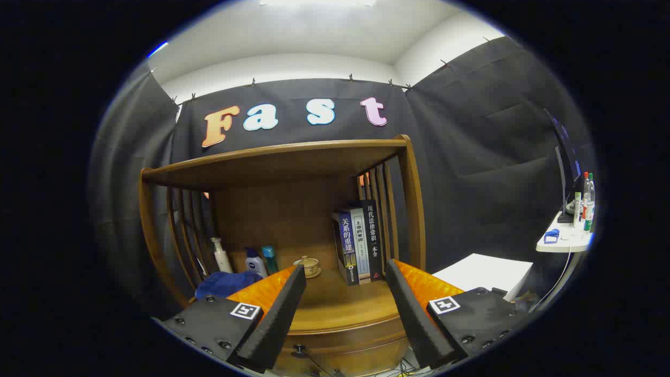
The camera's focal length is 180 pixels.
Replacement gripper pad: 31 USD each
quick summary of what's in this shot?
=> A fisheye view of two gripper fingers in front of a wooden shelf holding books, bottles and a blue cloth, with colourful letters on a black curtain behind.
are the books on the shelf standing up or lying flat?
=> The books are standing upright.
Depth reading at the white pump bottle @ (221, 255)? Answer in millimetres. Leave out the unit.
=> 419
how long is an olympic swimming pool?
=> An Olympic swimming pool is 50 metres long.
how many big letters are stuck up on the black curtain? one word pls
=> Four
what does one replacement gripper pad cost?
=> One replacement gripper pad costs 31 USD.
